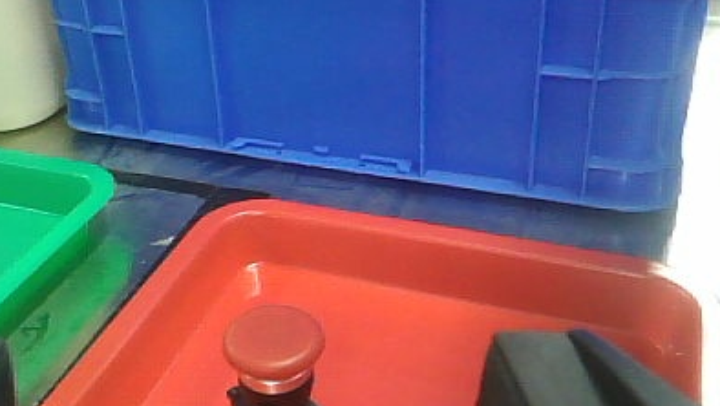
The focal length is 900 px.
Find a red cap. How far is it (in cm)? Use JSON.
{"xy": [275, 342], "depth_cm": 33.4}
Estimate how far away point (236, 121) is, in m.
0.60
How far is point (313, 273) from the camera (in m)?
0.49
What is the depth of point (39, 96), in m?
0.67
